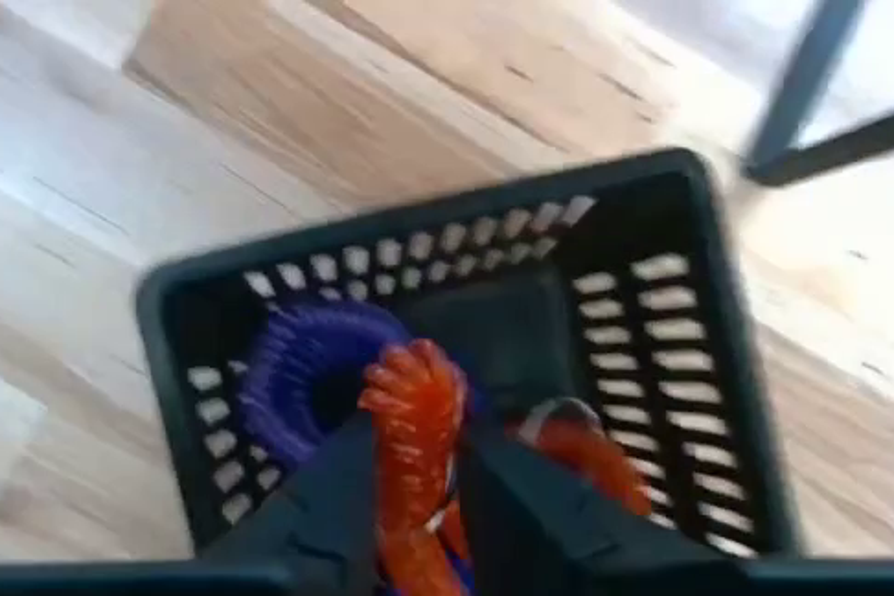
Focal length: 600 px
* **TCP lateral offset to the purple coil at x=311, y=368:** left by 2.5 cm
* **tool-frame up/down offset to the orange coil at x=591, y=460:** down by 2.5 cm
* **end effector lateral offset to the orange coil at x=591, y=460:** right by 4.3 cm
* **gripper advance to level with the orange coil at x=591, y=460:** 2.8 cm
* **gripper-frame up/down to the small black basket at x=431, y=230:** up by 3.3 cm
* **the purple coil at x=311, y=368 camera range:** 14.3 cm
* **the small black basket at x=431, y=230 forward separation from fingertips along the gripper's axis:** 2.1 cm
